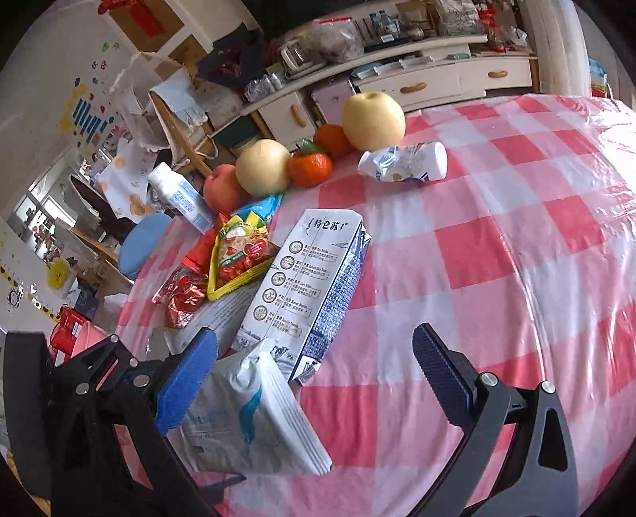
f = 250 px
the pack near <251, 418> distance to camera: 12.3 centimetres
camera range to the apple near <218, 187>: 32.2 centimetres
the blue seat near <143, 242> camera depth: 66.9 centimetres
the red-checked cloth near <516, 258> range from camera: 13.1 centimetres
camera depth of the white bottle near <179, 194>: 31.9 centimetres
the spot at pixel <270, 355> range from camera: 13.9 centimetres
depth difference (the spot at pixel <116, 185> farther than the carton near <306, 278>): 82.6 centimetres
